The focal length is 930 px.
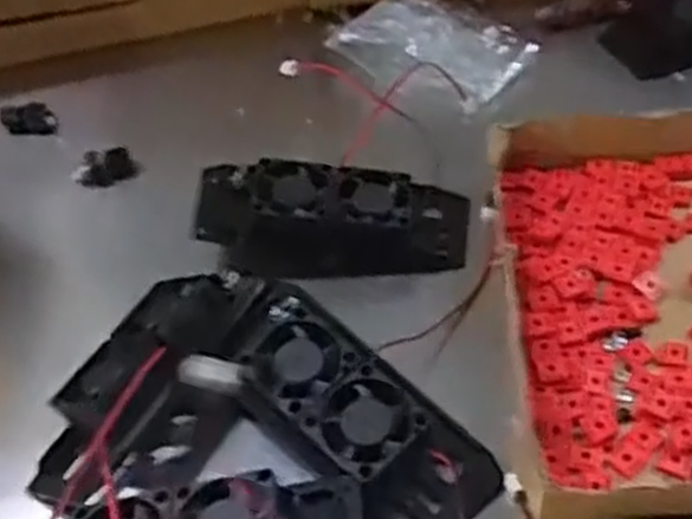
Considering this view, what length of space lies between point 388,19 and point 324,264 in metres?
0.23

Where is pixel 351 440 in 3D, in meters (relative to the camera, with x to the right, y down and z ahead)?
(0.003, 0.073, 0.375)

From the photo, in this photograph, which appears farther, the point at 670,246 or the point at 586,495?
the point at 670,246

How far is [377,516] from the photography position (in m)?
0.38

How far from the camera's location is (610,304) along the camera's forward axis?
43.8 centimetres

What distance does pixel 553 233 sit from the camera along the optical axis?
0.47 metres

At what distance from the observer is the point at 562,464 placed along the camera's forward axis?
1.249 feet

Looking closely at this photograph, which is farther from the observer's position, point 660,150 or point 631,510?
point 660,150

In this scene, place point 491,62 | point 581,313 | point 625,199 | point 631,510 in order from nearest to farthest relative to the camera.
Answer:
point 631,510
point 581,313
point 625,199
point 491,62

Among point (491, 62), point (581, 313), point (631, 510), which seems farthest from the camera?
point (491, 62)

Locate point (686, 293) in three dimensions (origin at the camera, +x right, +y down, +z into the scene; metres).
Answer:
(0.167, 0.017, 0.447)

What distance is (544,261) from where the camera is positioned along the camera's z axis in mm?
456

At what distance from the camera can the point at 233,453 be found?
1.336 feet

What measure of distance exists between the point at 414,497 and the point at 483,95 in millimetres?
275

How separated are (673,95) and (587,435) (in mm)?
273

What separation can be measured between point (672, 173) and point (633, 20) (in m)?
0.14

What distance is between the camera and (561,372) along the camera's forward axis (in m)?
0.41

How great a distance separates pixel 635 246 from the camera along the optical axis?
0.46 m

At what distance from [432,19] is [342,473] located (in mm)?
353

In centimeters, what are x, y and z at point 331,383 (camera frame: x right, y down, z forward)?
(-0.6, 5.2, 39.3)

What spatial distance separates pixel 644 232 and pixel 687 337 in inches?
2.74

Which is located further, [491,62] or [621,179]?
[491,62]

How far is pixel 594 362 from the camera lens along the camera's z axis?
1.366 feet
